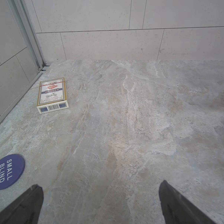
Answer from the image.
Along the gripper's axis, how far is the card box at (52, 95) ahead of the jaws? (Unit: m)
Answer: about 0.191 meters
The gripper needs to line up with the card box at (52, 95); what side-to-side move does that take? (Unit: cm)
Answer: left by 10.2 centimeters
